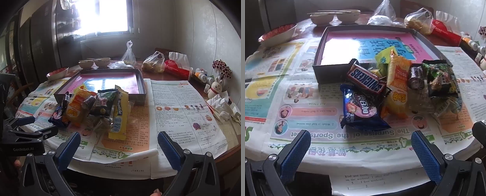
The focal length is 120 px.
* **farther item, the surface at (401, 11) vs the surface at (294, 107):** The surface at (401, 11)
* **farther item, the empty box located at (333, 72) vs the surface at (275, 22):** The surface at (275, 22)
* **farther item, the surface at (319, 164) vs the surface at (332, 118):** The surface at (332, 118)
* **farther item, the surface at (338, 164) vs the surface at (448, 40):** The surface at (448, 40)
